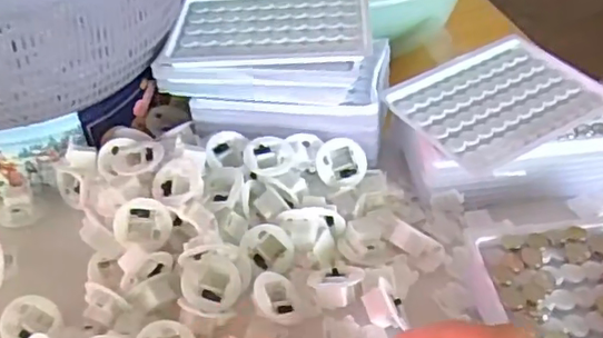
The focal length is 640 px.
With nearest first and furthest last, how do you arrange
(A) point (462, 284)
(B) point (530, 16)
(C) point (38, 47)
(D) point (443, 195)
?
(C) point (38, 47)
(A) point (462, 284)
(D) point (443, 195)
(B) point (530, 16)

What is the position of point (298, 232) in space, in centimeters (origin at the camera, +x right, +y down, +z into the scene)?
(-0.2, 3.9, 39.1)

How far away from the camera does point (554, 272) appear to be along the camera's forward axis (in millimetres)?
342

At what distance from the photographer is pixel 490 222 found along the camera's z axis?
42.1 centimetres

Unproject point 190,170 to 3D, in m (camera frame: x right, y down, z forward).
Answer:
(-0.067, 0.001, 0.390)

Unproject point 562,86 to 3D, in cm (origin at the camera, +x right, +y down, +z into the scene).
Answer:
(17.7, -5.6, 44.4)

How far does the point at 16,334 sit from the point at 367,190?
0.749 feet

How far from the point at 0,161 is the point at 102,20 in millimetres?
140

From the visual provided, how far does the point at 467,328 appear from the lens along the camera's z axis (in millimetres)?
246

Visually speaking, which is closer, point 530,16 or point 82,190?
point 82,190

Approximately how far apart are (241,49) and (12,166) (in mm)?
175

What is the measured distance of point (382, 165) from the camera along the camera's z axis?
0.459 meters

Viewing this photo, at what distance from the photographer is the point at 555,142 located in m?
0.412

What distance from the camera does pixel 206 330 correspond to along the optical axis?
35.9 centimetres

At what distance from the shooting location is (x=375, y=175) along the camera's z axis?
0.432m

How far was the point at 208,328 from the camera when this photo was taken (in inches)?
14.14

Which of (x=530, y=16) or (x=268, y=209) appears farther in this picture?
(x=530, y=16)

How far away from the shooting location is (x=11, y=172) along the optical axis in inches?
17.11

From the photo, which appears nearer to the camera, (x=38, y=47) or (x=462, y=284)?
(x=38, y=47)

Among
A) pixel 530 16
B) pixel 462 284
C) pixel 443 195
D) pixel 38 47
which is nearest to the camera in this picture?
pixel 38 47

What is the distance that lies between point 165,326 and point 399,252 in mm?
148

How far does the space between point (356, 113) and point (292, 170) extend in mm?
58

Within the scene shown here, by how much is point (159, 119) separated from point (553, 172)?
0.922 feet
